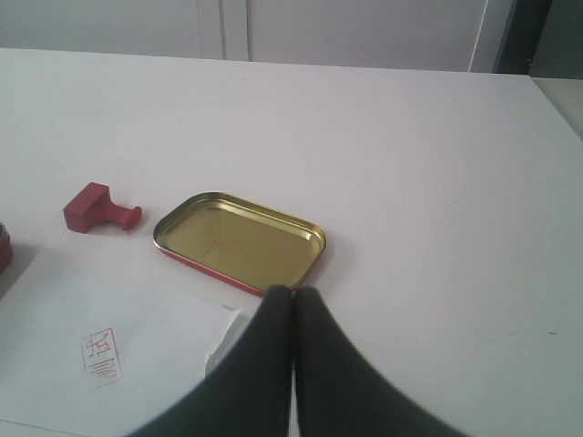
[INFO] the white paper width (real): 2.0 cm
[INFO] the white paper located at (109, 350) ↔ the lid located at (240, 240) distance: 12.6 cm
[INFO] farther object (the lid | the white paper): The lid
